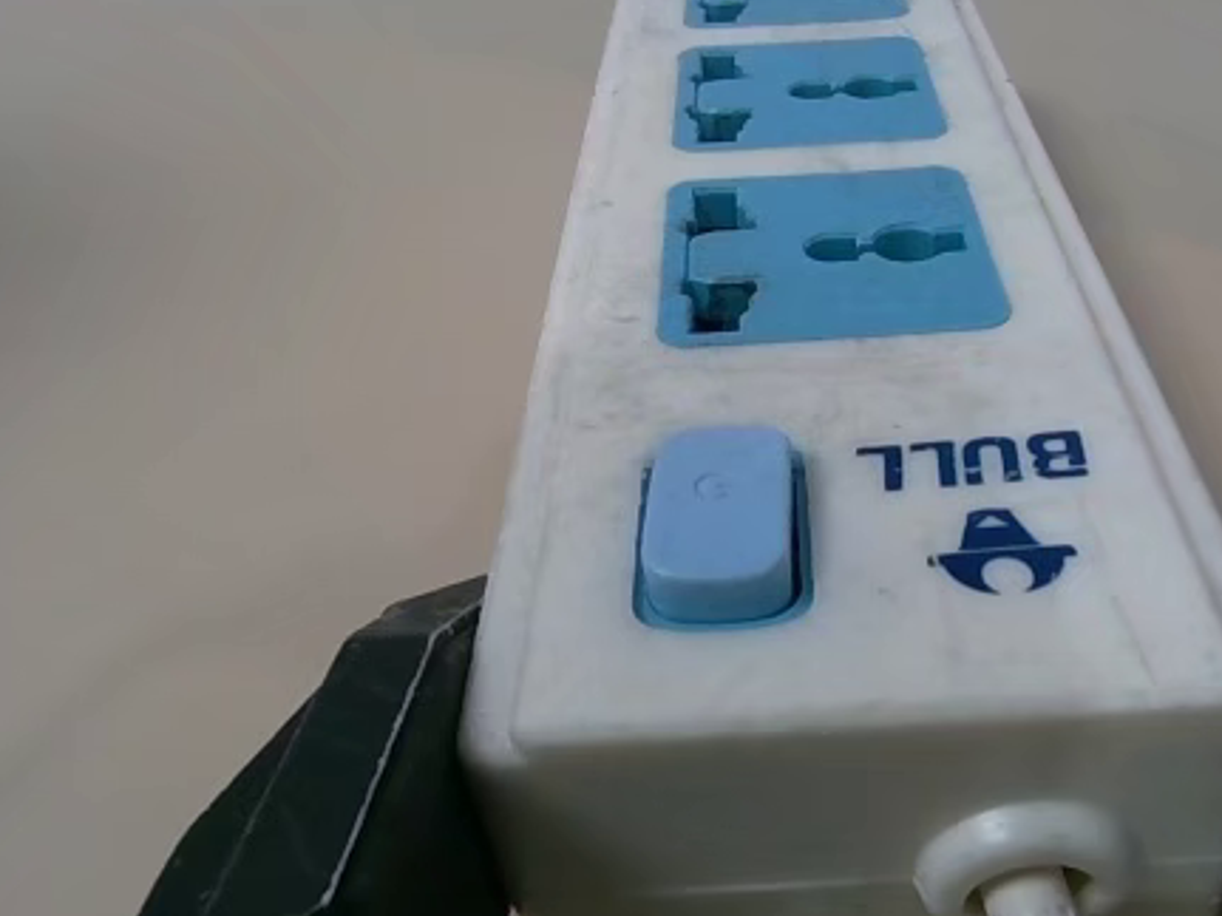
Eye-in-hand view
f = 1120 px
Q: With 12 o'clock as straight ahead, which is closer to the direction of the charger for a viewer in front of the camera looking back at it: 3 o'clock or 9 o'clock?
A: 9 o'clock
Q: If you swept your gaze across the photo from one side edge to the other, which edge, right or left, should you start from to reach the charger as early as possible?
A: Right
